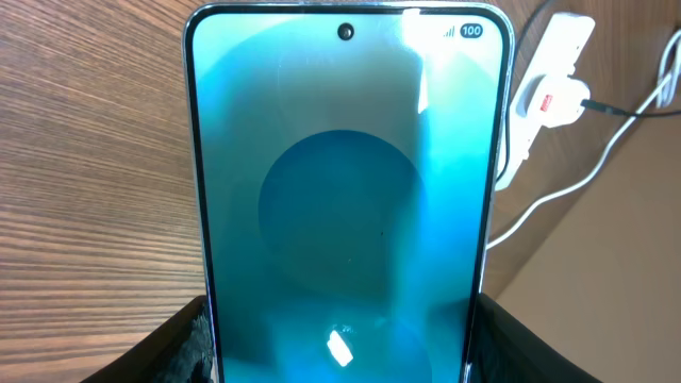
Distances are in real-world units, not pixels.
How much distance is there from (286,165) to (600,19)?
0.500 meters

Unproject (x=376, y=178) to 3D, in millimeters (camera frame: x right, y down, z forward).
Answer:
(8, -3, 82)

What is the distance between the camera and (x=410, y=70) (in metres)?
0.075

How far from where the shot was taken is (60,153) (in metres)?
0.177

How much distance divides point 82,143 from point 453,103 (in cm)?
19.2

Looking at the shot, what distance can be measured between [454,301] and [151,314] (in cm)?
26.2

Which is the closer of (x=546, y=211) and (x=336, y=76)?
(x=336, y=76)

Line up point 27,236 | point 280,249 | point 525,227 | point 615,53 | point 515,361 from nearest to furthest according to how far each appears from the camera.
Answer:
1. point 515,361
2. point 280,249
3. point 27,236
4. point 615,53
5. point 525,227

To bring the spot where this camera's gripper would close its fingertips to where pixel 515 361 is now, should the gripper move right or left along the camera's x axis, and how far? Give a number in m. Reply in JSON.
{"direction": "right", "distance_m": 0.034}

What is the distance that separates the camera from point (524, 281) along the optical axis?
825mm

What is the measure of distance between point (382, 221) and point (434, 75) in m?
0.036

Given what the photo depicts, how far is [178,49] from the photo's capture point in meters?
0.182

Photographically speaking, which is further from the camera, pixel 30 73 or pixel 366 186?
pixel 30 73

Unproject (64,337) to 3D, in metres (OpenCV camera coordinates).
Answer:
(-0.192, 0.101, 0.236)

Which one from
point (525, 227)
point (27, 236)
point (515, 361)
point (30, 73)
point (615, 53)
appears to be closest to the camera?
point (515, 361)

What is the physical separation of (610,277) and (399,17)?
34.61 inches

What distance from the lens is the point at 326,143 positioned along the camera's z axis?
80 mm

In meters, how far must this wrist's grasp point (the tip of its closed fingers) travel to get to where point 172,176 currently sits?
0.167

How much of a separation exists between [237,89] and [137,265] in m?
0.214

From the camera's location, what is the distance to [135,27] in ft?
0.546

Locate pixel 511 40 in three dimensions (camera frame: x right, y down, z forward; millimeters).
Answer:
(37, -33, 74)

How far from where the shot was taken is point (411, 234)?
85mm

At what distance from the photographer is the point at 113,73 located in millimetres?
171

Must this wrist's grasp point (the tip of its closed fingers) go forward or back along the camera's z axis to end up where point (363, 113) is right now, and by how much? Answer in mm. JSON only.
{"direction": "back", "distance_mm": 17}

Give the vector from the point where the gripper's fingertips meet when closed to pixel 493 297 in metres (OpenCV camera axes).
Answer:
(0.366, 0.219, 0.729)

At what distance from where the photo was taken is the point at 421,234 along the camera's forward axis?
8.5 cm

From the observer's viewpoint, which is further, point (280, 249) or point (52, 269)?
point (52, 269)
